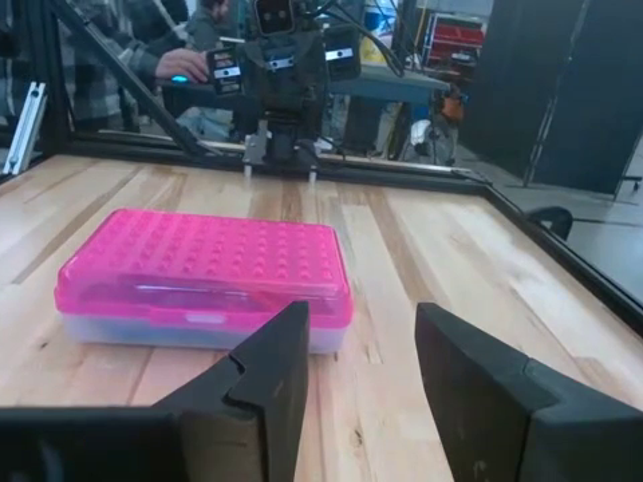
Distance between point (525, 317) and point (602, 101) please
a: 111 inches
b: 161 inches
Answer: b
Distance between point (602, 174) and point (326, 343) please
a: 273 inches
b: 426 inches
c: 175 inches
Answer: c
Distance between point (70, 222) and point (225, 291) please
a: 4 inches
b: 3 inches
c: 12 inches
d: 7 inches
Answer: c
Depth-wise, how much farther is point (602, 101) than point (225, 291)?
a: 132 inches
b: 411 inches
c: 233 inches
Answer: a
